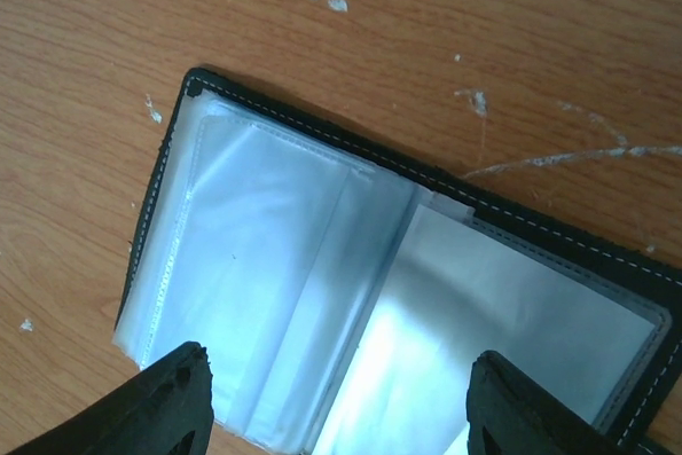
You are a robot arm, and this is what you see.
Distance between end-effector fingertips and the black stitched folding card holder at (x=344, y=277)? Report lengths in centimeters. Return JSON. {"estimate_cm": 3}
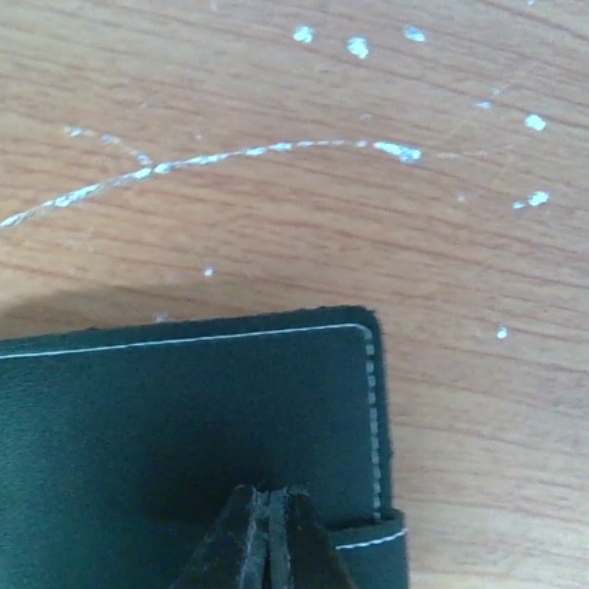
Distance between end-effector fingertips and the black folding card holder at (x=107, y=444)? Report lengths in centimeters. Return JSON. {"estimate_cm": 3}
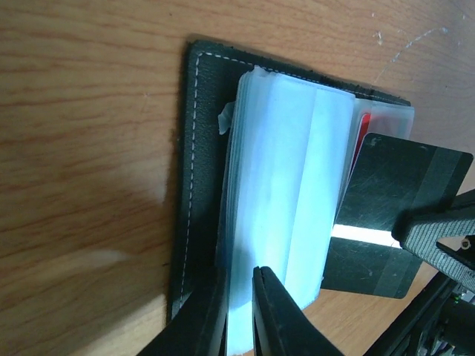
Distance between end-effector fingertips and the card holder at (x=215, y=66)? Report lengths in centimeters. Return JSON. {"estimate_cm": 7}
